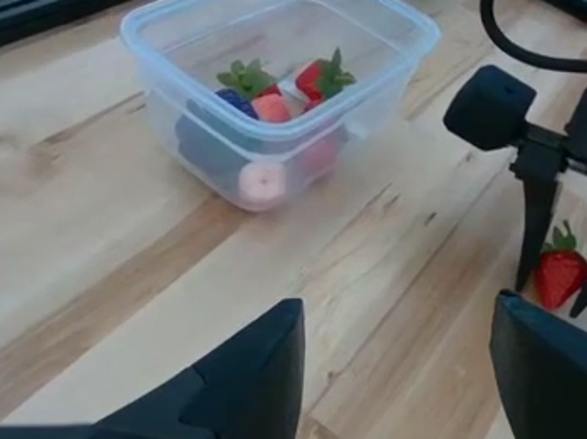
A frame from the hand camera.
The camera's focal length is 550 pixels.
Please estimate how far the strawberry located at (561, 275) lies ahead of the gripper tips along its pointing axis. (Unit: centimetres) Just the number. 19.1
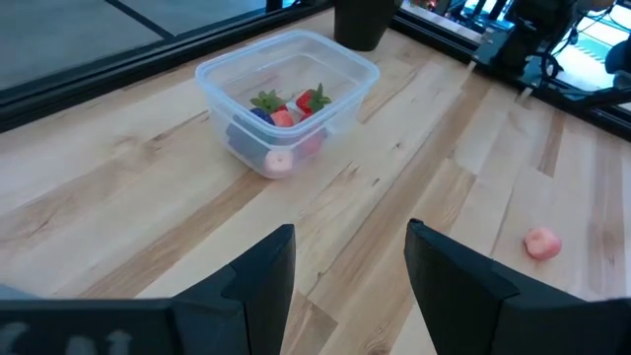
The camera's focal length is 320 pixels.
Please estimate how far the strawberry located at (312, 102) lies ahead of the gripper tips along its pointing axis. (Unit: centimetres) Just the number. 30.2
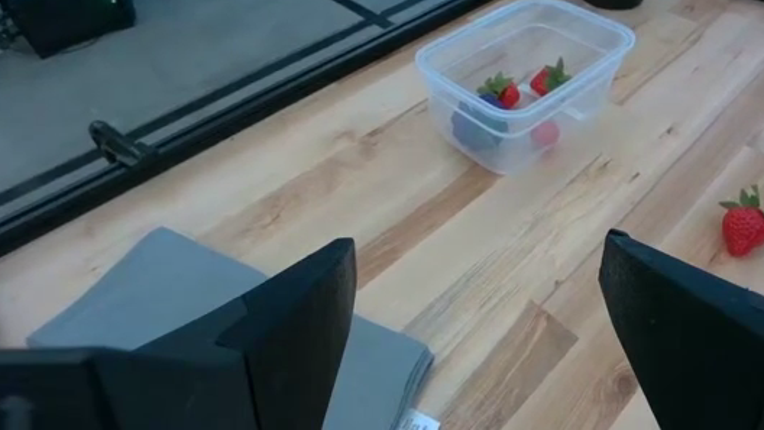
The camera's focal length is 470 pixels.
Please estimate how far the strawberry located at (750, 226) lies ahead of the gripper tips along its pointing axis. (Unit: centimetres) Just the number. 20.7
